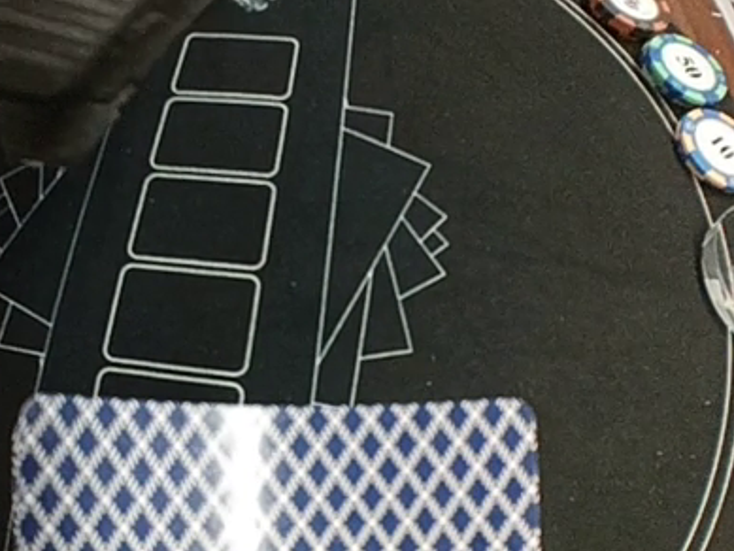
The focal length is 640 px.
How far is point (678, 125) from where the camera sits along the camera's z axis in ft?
0.794

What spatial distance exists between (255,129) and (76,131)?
0.119 m

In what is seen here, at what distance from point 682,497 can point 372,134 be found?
16.4 centimetres

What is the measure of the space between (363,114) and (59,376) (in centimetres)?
14.1

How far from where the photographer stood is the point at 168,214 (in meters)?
0.206

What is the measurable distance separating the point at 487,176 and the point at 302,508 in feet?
0.581

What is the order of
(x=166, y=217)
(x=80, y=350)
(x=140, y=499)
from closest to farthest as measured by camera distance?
(x=140, y=499)
(x=80, y=350)
(x=166, y=217)

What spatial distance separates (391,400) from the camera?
7.32 inches

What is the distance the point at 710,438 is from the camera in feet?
0.625

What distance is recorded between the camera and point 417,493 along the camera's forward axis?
0.226ft

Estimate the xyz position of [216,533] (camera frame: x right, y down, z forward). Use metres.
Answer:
(-0.016, 0.027, 0.062)

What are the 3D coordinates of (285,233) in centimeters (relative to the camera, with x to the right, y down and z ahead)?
(-2.6, -1.4, 20.6)

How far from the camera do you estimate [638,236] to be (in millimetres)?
220

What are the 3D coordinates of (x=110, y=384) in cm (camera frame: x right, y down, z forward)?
(-7.7, 3.3, 17.9)

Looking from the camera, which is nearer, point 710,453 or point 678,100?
point 710,453

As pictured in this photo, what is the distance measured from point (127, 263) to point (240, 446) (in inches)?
5.81

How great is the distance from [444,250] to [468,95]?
7.0 cm

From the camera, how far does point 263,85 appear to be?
0.233 metres

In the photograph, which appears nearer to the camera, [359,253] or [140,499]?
[140,499]

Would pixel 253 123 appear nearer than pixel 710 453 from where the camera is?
No

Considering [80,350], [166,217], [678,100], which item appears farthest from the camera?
[678,100]

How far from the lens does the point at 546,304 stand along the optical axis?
20.5 centimetres

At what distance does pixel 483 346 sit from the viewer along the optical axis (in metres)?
0.196
